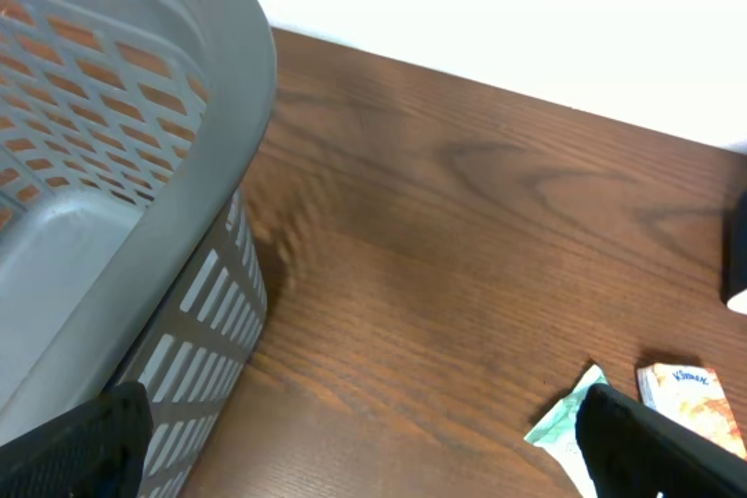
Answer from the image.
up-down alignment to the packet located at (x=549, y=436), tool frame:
Down: 21.6 centimetres.
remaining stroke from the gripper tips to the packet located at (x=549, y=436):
18.2 centimetres.
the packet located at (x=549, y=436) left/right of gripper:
Right.
